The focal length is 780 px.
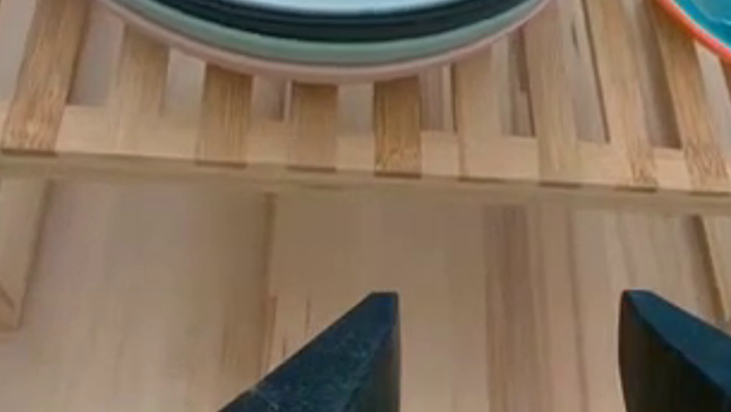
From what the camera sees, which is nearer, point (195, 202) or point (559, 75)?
point (559, 75)

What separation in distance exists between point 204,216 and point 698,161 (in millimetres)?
249

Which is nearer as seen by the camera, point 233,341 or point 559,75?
point 559,75

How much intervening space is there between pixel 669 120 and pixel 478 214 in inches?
6.72

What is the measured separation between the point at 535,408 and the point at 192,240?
19.1 centimetres

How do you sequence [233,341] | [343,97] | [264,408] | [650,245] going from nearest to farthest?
1. [264,408]
2. [343,97]
3. [233,341]
4. [650,245]

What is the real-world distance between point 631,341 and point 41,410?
12.64 inches

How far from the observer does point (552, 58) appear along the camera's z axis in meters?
0.272

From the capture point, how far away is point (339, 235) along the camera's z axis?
415 mm

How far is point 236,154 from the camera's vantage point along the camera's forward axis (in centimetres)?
24.1

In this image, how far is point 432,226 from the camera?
424mm

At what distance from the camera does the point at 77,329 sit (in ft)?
1.234

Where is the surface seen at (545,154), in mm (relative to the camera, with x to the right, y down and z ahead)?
(60, -17, 254)

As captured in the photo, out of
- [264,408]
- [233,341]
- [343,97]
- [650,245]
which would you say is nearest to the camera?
[264,408]

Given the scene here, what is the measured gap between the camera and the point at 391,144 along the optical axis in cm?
24.8

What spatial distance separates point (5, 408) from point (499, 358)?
22.8 cm

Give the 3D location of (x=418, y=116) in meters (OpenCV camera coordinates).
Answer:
(0.018, -0.029, 0.253)

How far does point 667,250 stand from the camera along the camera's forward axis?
436mm

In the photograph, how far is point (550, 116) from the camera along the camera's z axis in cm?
26.1

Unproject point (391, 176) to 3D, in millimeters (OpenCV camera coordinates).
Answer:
(9, -9, 244)

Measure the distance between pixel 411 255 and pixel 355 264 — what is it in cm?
3.0

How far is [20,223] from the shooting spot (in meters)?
0.395

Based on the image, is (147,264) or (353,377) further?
(147,264)
